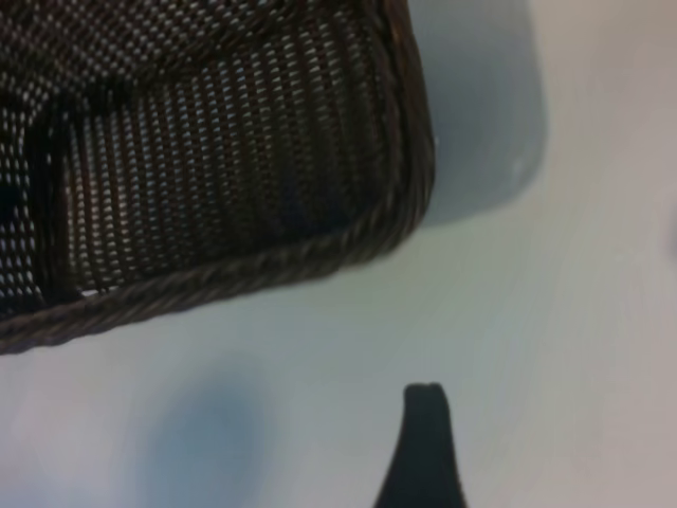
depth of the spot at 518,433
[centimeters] The camera is 25.3 centimeters from the spot at 518,433.
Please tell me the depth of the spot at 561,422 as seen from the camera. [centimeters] Depth: 24.6 centimeters.
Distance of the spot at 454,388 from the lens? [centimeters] Its depth is about 27.5 centimeters.
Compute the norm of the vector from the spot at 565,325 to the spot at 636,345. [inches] The distance is about 1.2 inches.
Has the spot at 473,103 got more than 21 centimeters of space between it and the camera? Yes
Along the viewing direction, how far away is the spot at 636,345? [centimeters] Roughly 24.1 centimeters.
